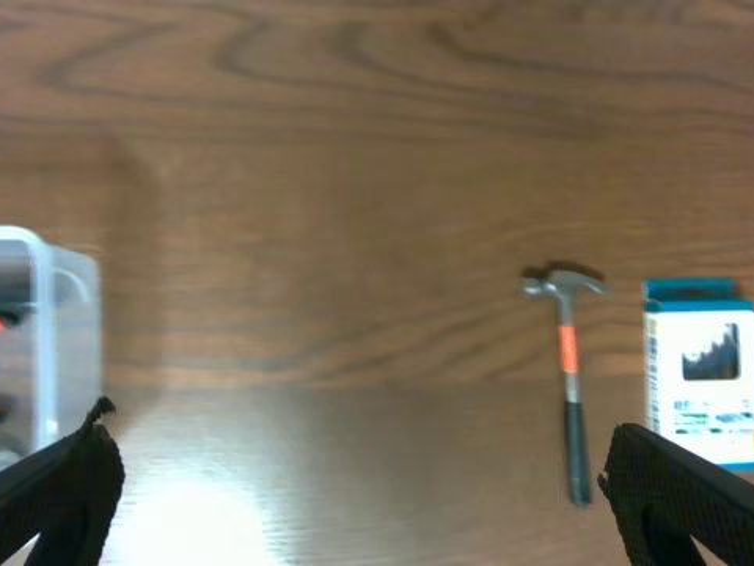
Q: If a curtain were drawn across the photo starting from the right edge, would the container at pixel [43, 395] be hidden before the centre is?
A: No.
Q: If the arm reached for the image centre instead of the container at pixel [43, 395], which way would it be off from the container at pixel [43, 395], right or left?
A: Right.
